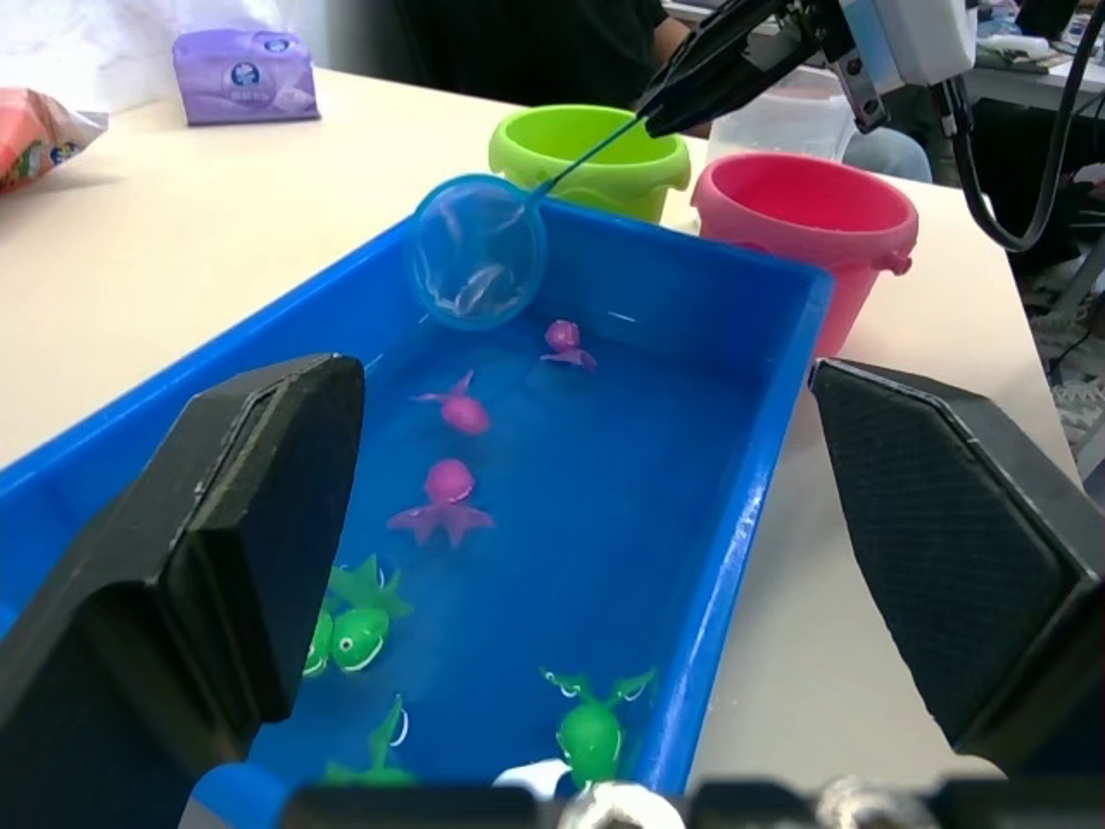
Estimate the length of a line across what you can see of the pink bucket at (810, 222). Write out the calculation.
Real size ≈ 9.1 cm
Edge pixels: (744, 152), (872, 288)
Size in pixels = √((872 - 744)² + (288 - 152)²) = 187 px
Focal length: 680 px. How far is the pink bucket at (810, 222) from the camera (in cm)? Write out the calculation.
Depth = focal length · real size / size in pixels = 680 · 9.1 / 187 = 33.1 cm
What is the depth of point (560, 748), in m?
0.189
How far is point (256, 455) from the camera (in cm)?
6.3
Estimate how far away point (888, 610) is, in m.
0.080
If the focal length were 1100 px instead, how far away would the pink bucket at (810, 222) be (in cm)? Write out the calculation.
Depth = focal length · real size / size in pixels = 1100 · 9.1 / 187 = 53.5 cm
